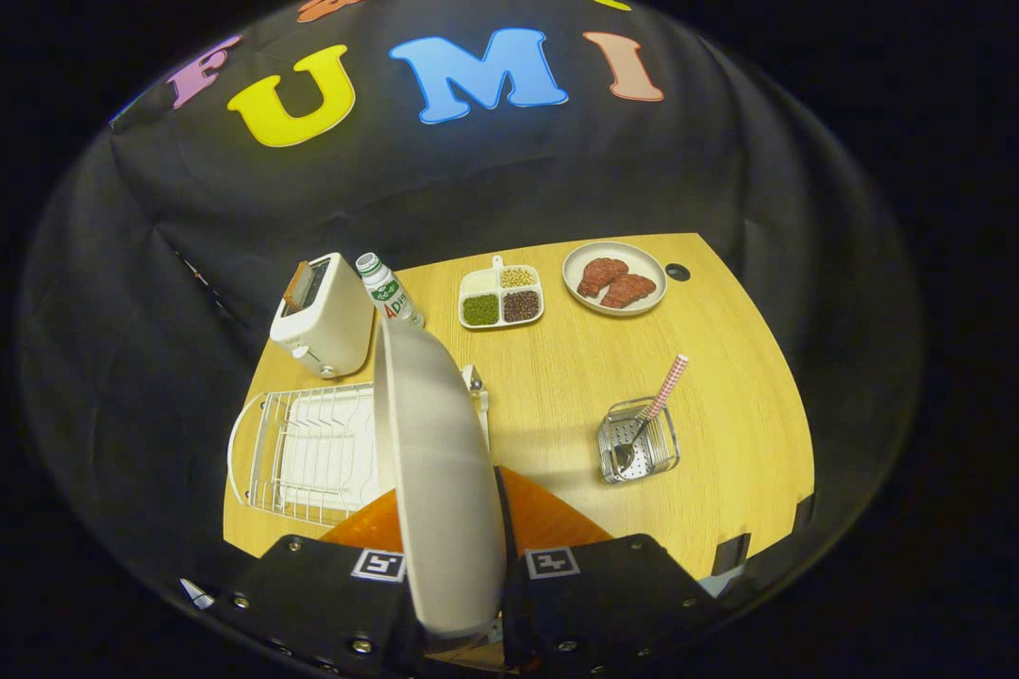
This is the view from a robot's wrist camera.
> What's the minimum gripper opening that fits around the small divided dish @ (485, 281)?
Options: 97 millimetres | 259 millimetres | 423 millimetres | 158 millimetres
158 millimetres
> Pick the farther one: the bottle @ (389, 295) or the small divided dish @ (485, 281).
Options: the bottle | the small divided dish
the small divided dish
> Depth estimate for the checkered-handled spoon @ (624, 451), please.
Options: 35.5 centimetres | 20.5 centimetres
35.5 centimetres
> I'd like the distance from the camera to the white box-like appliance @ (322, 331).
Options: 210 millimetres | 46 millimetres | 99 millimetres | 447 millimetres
447 millimetres
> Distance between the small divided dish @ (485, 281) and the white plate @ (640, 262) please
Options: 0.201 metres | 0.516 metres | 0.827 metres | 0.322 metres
0.322 metres
